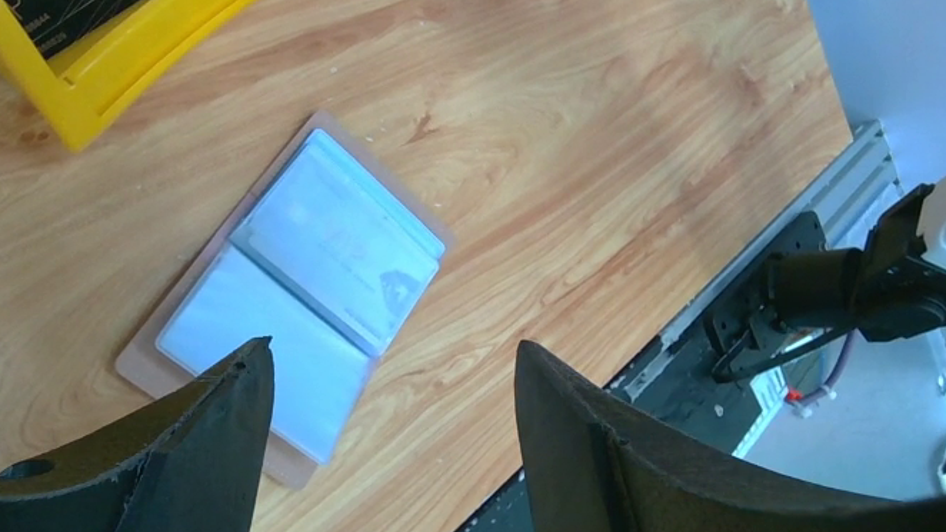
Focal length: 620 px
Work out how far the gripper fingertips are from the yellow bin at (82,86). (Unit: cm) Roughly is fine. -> ~16 centimetres.
